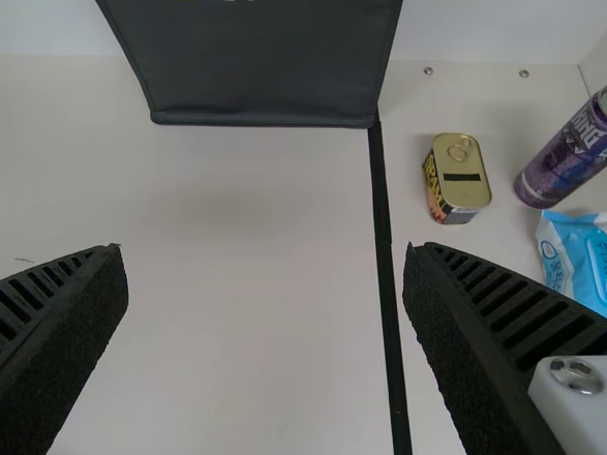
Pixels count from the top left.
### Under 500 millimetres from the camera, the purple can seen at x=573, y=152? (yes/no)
yes

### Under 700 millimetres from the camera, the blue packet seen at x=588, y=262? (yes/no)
yes

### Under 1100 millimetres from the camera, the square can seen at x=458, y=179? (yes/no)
yes

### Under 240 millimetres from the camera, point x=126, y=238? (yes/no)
no

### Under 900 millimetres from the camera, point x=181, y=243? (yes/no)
yes

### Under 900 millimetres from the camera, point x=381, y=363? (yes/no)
yes

